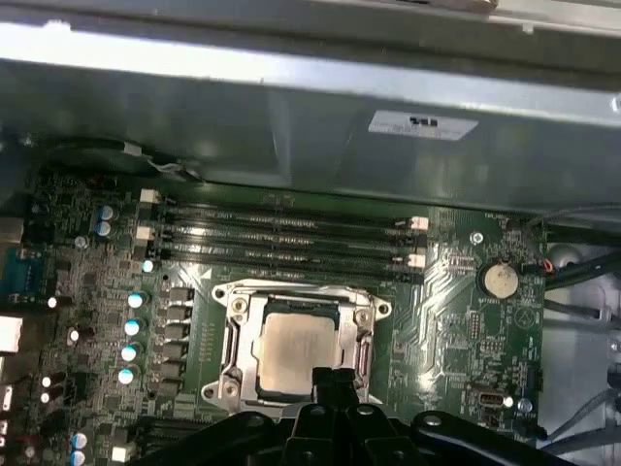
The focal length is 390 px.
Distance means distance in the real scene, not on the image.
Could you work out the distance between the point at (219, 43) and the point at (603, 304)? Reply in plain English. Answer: Looks like 27.7 centimetres.
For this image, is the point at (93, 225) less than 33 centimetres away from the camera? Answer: Yep.
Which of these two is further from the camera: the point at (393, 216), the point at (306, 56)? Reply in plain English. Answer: My answer is the point at (393, 216).
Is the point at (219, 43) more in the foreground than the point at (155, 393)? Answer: Yep.
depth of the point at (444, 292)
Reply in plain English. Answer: Its depth is about 22.4 centimetres.
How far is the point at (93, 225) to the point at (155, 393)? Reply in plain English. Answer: About 10.2 centimetres, straight-line.
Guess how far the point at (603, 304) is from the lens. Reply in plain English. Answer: That's 24.3 centimetres.
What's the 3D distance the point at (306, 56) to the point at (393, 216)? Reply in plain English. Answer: I get 15.7 centimetres.
